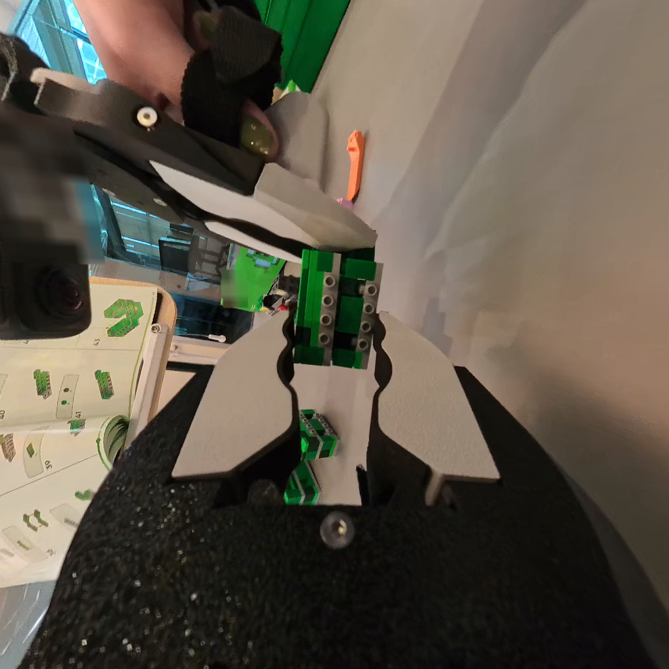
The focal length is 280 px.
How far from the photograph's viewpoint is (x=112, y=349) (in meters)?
0.38

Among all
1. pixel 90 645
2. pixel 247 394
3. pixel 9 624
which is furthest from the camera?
pixel 9 624

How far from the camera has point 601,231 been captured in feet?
0.34

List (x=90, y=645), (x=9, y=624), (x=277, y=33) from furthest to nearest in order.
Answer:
(x=9, y=624) > (x=277, y=33) > (x=90, y=645)

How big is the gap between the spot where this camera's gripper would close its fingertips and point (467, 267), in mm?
78

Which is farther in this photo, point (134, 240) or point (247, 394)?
point (134, 240)

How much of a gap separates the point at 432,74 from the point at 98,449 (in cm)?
45.4

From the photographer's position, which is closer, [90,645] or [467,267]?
[90,645]

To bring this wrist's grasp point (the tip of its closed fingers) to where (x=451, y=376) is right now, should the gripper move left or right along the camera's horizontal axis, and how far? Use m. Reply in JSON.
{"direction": "right", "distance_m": 0.037}

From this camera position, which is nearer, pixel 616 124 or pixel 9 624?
pixel 616 124

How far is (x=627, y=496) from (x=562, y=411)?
28 mm

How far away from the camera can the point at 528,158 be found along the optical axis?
0.13m

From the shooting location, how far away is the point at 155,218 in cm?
473.9

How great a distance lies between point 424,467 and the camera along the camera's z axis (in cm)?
6.4

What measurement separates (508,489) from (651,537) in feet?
0.21

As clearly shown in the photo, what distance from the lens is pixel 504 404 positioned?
123 mm

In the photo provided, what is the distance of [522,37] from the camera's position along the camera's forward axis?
0.481 feet

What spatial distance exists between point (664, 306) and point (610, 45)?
109mm

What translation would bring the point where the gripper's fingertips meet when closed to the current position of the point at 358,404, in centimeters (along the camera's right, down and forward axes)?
(1.9, 6.4, 7.7)

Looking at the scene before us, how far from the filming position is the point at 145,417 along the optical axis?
0.37 meters

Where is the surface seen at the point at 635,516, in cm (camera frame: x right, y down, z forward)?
(9.0, 5.5, 8.4)

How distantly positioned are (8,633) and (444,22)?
191.89 inches

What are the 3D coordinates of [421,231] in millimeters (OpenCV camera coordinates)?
(59, -70, 191)

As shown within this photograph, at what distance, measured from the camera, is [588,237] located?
107mm

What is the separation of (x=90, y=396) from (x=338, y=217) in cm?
41.6

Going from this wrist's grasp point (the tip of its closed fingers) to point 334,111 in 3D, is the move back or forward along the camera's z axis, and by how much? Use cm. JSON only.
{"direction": "forward", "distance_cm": 24.8}

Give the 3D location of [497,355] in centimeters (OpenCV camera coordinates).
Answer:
(7.5, 1.0, 13.0)
